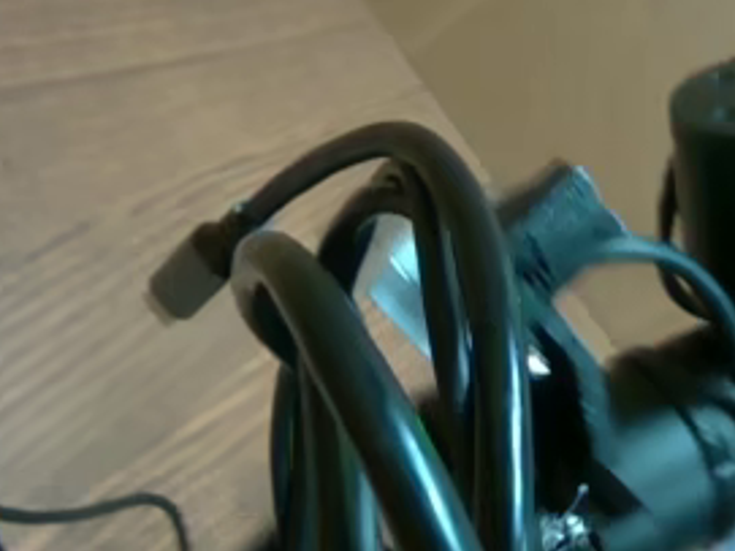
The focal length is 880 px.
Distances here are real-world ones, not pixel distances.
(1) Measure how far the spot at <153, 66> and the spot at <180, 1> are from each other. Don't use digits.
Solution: three inches
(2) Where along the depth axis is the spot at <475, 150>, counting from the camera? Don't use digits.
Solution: thirty-seven inches
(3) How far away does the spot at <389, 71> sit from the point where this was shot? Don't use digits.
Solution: thirty-five inches
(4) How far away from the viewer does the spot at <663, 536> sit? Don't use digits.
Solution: eight inches
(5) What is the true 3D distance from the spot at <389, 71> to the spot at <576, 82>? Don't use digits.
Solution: seven inches
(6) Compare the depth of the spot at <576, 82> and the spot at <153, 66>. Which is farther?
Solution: the spot at <576, 82>
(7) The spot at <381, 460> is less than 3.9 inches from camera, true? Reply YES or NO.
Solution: YES
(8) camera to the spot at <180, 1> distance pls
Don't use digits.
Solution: twenty-seven inches
